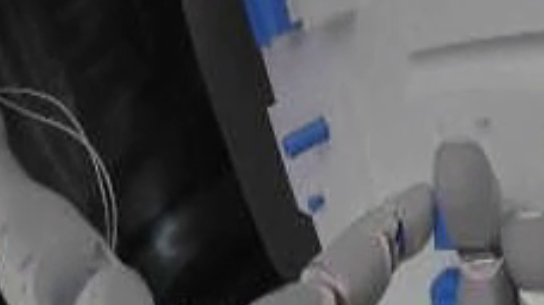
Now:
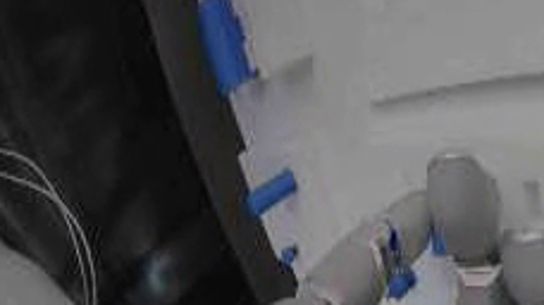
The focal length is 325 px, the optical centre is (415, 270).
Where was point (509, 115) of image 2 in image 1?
[536, 68]
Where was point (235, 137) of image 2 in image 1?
[265, 90]
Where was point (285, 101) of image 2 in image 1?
[322, 53]
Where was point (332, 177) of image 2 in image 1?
[365, 125]
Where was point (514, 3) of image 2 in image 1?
out of view
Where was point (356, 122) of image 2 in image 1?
[394, 73]
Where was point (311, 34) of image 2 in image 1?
out of view
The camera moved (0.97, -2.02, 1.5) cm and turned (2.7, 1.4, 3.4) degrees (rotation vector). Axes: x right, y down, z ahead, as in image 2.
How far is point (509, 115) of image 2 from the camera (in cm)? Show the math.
Match in image 1: (536, 68)
Lens distortion: too large to triangulate
Depth by eye ≈ 11.5 cm
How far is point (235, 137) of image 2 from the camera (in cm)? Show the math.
Match in image 1: (265, 90)
Lens distortion: too large to triangulate
Depth by eye ≈ 32.3 cm
